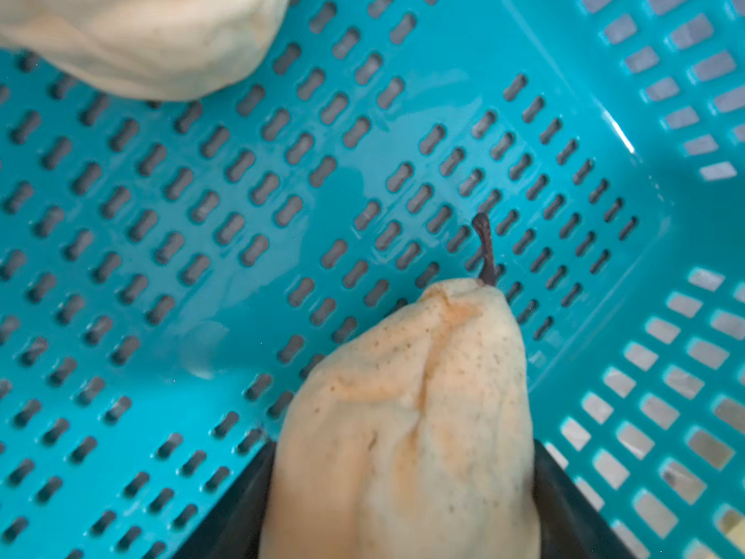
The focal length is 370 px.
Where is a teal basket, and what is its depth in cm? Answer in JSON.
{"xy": [743, 99], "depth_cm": 9.7}
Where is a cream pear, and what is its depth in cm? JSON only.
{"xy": [401, 403], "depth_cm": 7.6}
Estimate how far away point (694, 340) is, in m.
0.111
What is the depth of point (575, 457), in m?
0.114
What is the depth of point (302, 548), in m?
0.068
